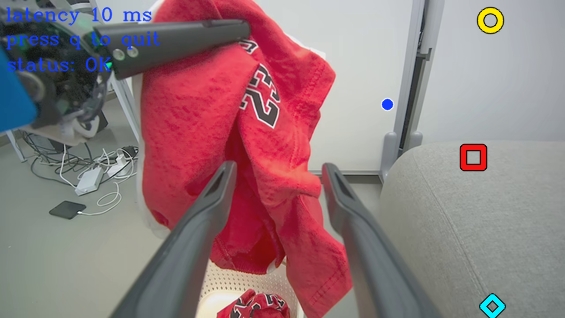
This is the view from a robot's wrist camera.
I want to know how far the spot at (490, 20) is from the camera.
around 52.2 cm
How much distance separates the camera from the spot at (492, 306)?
around 19.5 cm
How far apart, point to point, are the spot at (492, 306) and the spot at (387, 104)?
around 60.3 cm
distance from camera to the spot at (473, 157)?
around 37.3 cm
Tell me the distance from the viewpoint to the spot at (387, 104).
around 68.7 cm
